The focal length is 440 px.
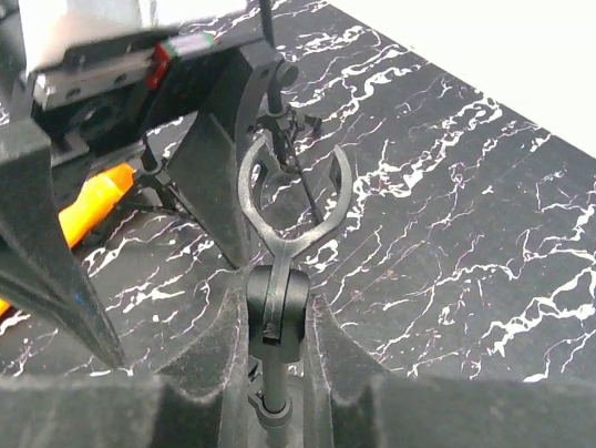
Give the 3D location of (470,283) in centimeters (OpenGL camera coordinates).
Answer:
(17.4, -6.0, -44.2)

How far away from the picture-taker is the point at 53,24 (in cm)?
13.2

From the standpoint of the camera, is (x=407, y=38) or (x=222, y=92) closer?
(x=222, y=92)

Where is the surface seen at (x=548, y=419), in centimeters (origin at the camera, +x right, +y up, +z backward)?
(1.9, -1.5, -3.2)

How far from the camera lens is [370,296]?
438 millimetres

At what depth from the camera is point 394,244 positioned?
0.470 m

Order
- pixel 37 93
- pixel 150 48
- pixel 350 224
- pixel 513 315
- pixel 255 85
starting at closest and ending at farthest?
pixel 37 93 < pixel 150 48 < pixel 255 85 < pixel 513 315 < pixel 350 224

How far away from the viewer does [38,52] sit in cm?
13.7

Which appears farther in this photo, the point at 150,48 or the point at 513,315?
the point at 513,315

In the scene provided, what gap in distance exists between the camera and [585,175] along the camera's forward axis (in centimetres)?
51.3

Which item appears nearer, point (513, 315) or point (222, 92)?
point (222, 92)

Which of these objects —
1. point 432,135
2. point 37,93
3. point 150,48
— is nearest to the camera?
point 37,93

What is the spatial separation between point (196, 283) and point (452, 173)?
0.322 metres

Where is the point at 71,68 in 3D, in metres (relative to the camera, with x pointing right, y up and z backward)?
(-0.078, 0.054, -0.149)

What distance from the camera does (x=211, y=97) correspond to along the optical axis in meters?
0.217

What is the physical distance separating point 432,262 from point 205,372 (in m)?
0.410

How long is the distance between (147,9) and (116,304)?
386mm

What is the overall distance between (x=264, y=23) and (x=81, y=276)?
0.297m

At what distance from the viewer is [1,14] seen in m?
0.166

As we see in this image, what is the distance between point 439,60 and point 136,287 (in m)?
0.510

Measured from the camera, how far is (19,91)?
5.92 inches

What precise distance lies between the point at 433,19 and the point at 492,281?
373mm

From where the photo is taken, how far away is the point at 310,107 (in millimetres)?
596
